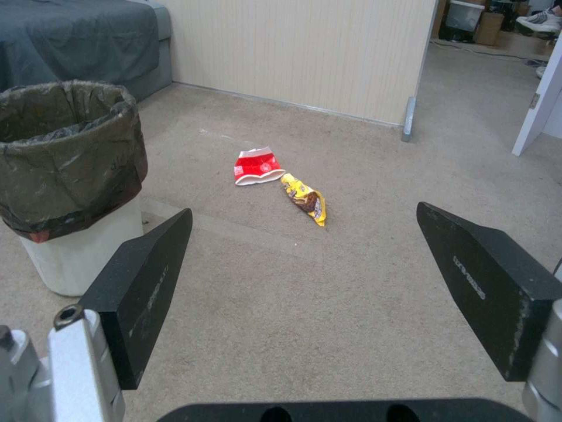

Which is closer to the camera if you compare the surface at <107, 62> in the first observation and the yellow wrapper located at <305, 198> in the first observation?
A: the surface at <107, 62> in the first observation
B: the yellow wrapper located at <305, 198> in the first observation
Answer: B
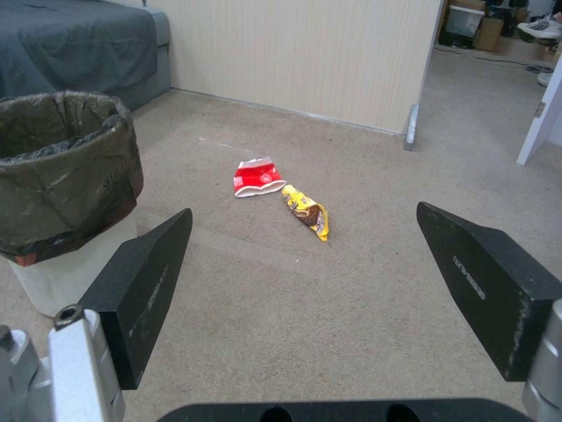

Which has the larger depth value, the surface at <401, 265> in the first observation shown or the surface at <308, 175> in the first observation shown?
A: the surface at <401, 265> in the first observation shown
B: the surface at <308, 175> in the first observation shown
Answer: B
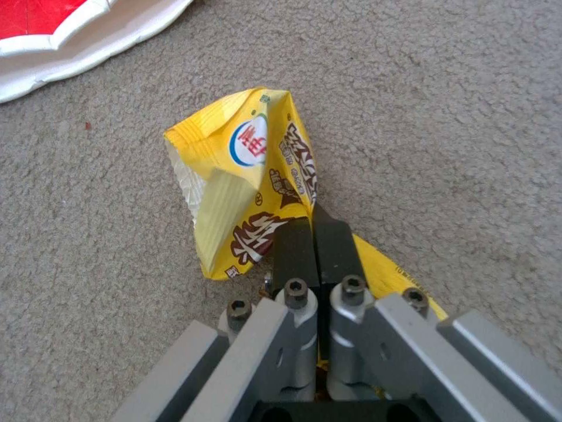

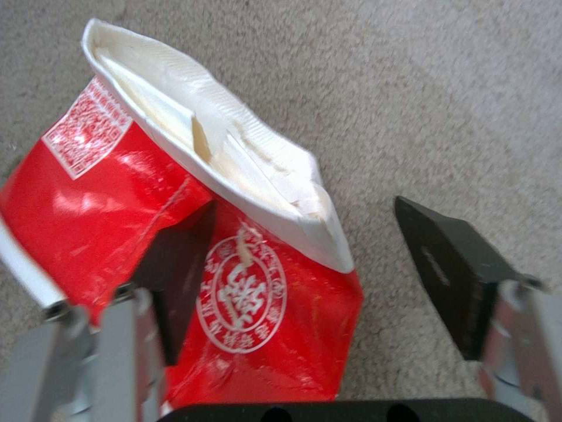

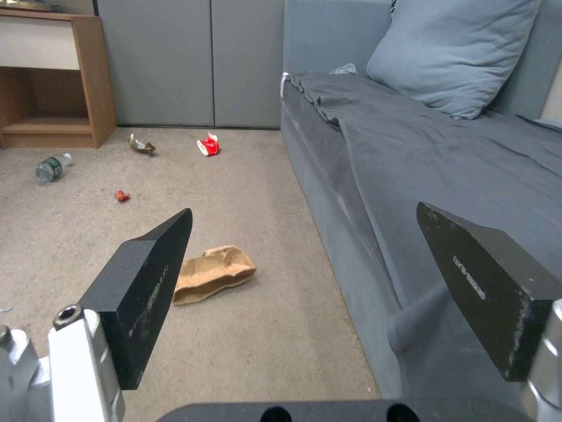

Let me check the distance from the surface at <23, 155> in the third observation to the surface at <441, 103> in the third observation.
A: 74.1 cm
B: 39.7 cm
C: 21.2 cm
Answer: C
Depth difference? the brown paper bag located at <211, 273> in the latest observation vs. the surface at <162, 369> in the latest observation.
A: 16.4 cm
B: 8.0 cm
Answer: A
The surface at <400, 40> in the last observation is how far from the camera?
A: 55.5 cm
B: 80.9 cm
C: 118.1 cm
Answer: C
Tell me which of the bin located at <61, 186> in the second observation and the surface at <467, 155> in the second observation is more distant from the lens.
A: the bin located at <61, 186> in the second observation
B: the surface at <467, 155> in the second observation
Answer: B
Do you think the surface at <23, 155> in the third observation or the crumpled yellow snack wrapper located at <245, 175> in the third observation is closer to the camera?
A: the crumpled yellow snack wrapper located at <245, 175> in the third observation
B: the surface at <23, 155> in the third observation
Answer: A
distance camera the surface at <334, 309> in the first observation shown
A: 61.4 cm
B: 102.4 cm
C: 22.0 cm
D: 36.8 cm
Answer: A
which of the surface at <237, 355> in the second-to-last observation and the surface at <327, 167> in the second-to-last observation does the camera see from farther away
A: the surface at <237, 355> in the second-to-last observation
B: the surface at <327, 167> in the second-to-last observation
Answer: B
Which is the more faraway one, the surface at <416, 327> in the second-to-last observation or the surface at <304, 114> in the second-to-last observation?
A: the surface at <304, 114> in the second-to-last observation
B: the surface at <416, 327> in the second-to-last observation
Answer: A
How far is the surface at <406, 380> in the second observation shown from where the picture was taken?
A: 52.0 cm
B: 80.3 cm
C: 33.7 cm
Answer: A
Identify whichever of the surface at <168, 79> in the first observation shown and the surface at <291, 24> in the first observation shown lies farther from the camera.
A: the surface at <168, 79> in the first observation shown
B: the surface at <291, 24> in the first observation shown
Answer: A
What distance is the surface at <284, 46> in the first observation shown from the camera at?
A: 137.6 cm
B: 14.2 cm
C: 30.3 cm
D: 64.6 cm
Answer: A
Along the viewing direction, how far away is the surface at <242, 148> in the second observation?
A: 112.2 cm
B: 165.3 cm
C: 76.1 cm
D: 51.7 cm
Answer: A
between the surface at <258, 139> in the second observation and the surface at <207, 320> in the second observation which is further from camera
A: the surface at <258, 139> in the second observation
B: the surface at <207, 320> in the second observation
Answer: A
